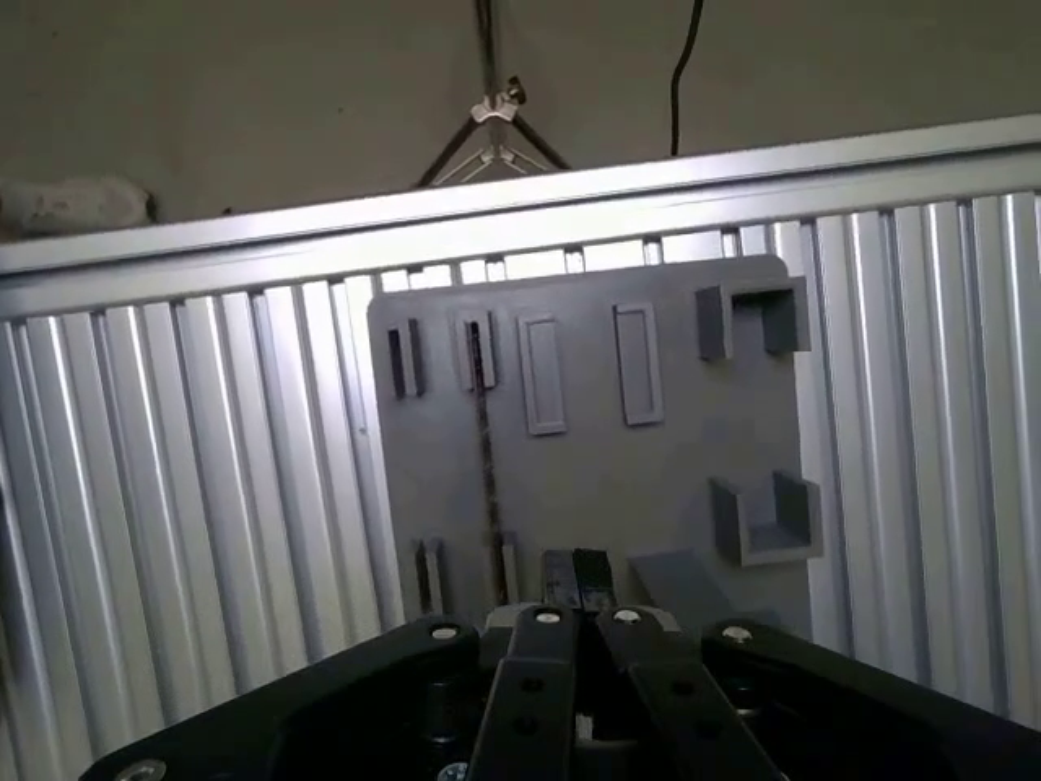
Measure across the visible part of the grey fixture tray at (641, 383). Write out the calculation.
Real size: about 20.5 cm
Edges: (387, 478), (797, 444)
Size in pixels = sqrt((797 - 387)^2 + (478 - 444)^2) = 411 px
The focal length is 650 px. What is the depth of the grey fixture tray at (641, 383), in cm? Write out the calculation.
Distance = focal length * real size / size in pixels = 650 * 20.5 / 411 = 32.4 cm
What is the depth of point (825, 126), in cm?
106.9
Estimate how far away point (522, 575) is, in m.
0.320
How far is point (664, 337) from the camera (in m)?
0.314
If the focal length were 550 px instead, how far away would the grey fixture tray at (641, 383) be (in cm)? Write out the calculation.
Distance = focal length * real size / size in pixels = 550 * 20.5 / 411 = 27.4 cm
